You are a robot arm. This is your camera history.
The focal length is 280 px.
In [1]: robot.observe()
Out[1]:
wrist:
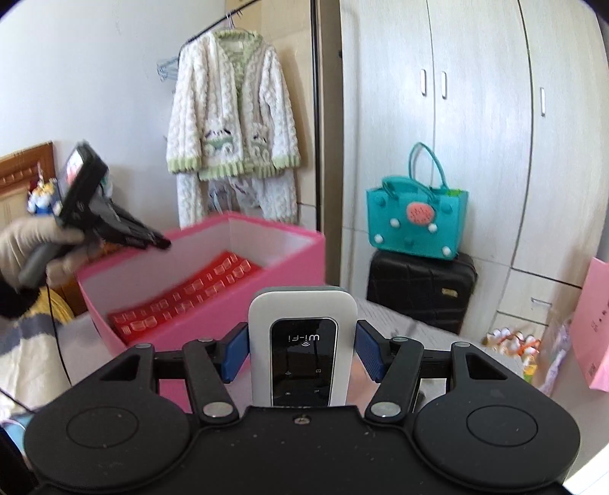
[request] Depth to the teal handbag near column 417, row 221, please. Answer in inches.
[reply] 30.5
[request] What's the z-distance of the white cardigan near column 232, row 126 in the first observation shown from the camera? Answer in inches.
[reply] 38.6
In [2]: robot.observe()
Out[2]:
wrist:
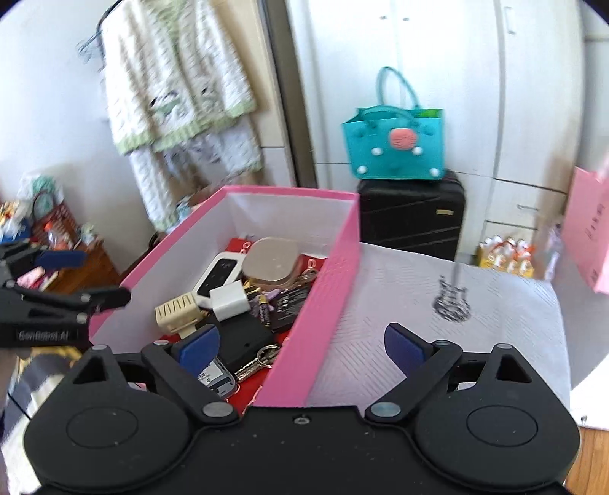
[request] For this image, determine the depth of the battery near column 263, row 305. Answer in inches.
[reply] 12.5
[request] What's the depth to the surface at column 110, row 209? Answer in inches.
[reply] 48.8
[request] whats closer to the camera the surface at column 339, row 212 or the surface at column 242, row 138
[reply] surface at column 339, row 212
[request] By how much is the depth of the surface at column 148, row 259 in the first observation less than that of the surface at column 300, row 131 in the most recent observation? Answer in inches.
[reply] 30.2
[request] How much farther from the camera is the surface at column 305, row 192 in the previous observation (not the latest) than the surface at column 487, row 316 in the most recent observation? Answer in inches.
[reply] 41.6
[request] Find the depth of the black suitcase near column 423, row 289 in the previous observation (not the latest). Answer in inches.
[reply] 32.1
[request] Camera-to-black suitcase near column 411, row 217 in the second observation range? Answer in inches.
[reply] 32.5
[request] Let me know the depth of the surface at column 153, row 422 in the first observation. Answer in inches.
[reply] 1.9
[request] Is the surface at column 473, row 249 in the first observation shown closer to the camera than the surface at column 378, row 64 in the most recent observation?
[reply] no
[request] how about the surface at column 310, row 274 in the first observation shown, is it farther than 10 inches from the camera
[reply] yes
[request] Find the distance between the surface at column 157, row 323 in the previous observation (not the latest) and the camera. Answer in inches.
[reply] 13.5
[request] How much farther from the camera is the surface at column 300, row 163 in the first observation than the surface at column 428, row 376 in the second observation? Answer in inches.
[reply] 48.2
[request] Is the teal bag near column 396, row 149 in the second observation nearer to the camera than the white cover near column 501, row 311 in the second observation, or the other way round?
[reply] white cover
